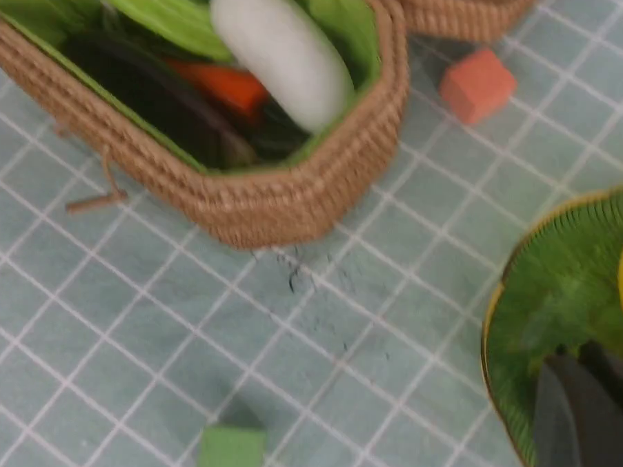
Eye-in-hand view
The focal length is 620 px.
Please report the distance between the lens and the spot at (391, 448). 410 mm.
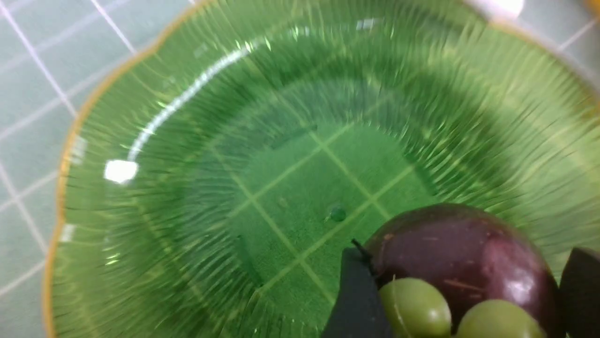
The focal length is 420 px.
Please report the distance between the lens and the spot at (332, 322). 77 mm.
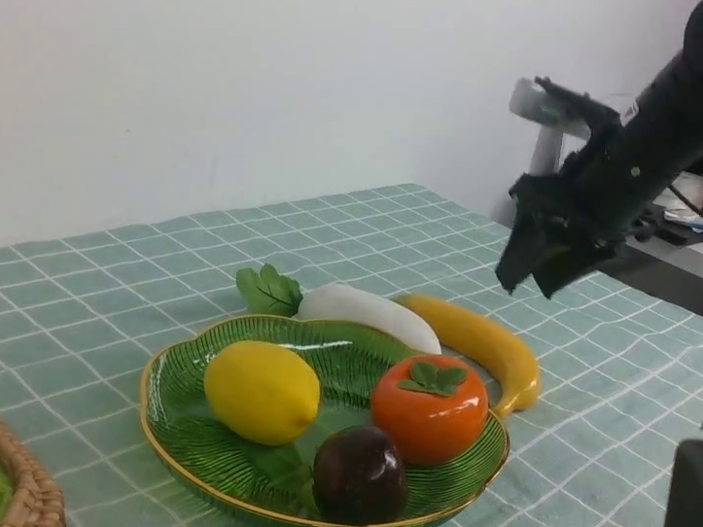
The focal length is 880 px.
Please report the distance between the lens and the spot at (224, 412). 575 mm.
